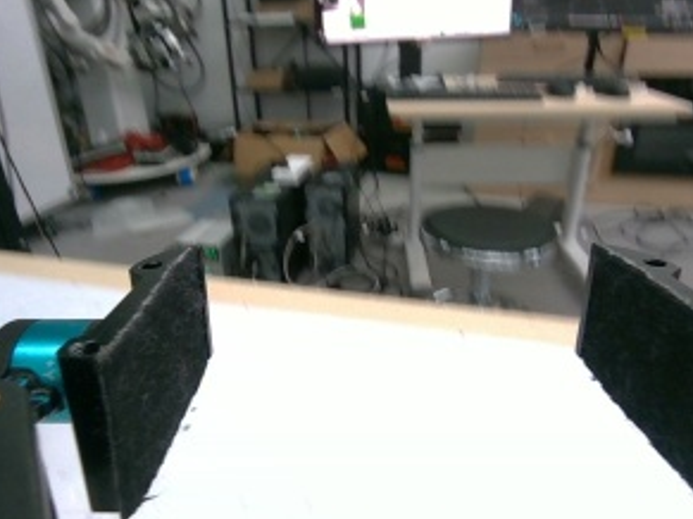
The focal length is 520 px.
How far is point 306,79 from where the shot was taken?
3049 mm

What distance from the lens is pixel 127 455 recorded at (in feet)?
0.233

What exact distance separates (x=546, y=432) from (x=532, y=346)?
0.093 meters

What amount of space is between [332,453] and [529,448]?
0.126 meters

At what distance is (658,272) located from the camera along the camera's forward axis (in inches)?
3.44

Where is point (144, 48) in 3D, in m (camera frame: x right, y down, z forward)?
(-1.119, -1.165, 2.828)

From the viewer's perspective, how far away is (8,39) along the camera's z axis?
1.953 meters

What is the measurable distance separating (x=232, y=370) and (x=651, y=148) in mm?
2611

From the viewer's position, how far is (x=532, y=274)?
6.311 ft

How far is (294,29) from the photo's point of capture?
324.9cm

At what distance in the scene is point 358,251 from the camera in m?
2.041

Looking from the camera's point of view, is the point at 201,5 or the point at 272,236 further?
the point at 201,5

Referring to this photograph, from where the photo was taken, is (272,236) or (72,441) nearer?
(72,441)

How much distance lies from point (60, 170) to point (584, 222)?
93.81 inches

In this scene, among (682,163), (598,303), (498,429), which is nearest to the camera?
(598,303)

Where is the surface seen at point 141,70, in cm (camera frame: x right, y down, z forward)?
(-114.0, -105.3, 284.8)

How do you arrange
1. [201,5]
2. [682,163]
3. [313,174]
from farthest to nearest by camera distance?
[201,5]
[682,163]
[313,174]

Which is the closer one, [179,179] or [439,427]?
[439,427]

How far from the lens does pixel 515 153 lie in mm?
1842

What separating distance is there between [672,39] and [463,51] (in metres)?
0.996

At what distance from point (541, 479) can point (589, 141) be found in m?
1.706

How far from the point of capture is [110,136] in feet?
9.480

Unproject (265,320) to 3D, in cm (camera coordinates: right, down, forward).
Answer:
(-7.4, 5.5, 47.2)
